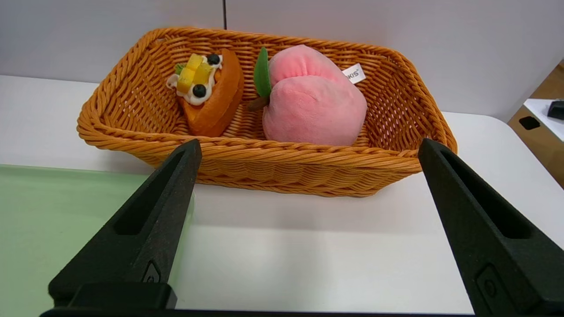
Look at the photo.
[request] Looking at this photo, what's the depth of point (108, 80) (millimetres)?
[reply] Approx. 242 millimetres.
[request] Distance of the toy cake slice @ (207, 93) from the lens (millimetres)?
[reply] Approx. 280 millimetres.
[request] what depth is the pink plush peach @ (313, 101) at
Measure in millimetres.
[reply] Approx. 235 millimetres.
